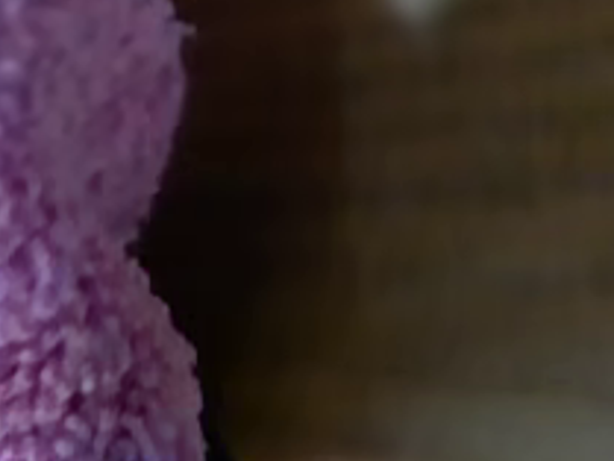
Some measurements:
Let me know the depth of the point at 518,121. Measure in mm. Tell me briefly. The point at 518,121 sits 69 mm from the camera.
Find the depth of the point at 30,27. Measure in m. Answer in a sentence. The point at 30,27 appears at a camera distance of 0.069 m.
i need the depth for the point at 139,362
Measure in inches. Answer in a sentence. Looking through the camera, the point at 139,362 is about 3.2 in away.
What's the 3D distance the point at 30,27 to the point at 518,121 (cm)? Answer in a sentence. A straight line from the point at 30,27 to the point at 518,121 would be 3.6 cm long.
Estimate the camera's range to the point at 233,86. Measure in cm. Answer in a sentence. The range from the camera to the point at 233,86 is 7.6 cm.
